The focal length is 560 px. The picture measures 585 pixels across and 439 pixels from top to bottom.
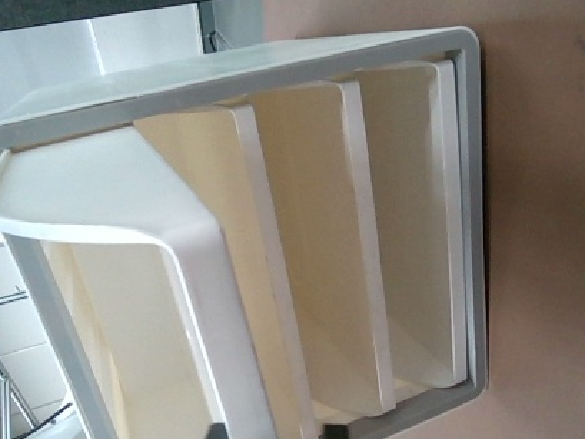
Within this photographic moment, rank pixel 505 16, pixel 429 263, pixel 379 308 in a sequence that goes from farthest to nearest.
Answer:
1. pixel 429 263
2. pixel 379 308
3. pixel 505 16

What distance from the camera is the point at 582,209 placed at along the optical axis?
302mm

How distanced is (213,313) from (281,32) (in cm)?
61.2

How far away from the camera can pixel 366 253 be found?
1.233 feet

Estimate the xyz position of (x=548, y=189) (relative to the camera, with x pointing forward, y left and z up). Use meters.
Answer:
(0.324, -0.151, 0.017)

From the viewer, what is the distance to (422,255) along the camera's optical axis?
43.7 centimetres

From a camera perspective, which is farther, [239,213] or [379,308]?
[379,308]

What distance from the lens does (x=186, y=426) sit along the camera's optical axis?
1.409 feet

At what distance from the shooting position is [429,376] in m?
0.447

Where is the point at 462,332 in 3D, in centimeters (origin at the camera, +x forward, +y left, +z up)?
(42.0, -13.2, -8.8)

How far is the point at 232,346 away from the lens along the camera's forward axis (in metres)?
0.141

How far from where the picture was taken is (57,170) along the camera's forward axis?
0.214 meters

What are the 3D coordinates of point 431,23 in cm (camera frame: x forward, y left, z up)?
(39.9, -9.8, 13.7)

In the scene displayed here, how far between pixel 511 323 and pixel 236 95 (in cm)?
24.9

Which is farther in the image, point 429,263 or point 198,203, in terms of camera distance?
point 429,263

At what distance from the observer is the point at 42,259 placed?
0.291 m

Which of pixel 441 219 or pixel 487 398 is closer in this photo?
pixel 441 219

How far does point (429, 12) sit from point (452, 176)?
0.118 m

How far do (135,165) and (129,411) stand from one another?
0.282 metres

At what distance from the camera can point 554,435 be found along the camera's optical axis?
1.204 feet

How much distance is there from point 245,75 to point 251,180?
0.194ft

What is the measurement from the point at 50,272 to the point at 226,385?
0.622 feet

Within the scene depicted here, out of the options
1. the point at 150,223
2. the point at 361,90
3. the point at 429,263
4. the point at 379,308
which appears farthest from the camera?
the point at 429,263
